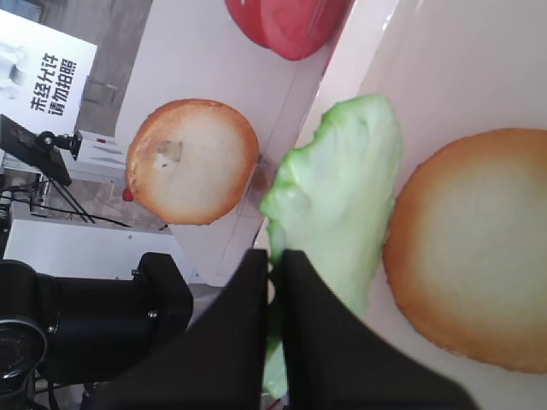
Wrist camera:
Query: Report the depth value at the lettuce at (341,196).
Result: Its depth is about 0.142 metres.
Query: Estimate depth: the point at (500,232).
Result: I'd say 0.166 metres.
Query: Q: distance between the point at (250,112) and the lettuce at (341,196)?
Result: Just about 0.230 metres.
Query: Could you estimate how far the point at (464,32) is from the camera?
Result: Depth: 0.210 metres.
Query: Can you tell how far the point at (473,354) is from the camera?
Result: Maybe 0.168 metres.
Query: What distance is the point at (512,49) from the camera at?
Result: Looks like 0.189 metres.
Query: Work out how far the point at (56,245) is from the point at (86,32).
Result: Estimated: 4.183 metres.
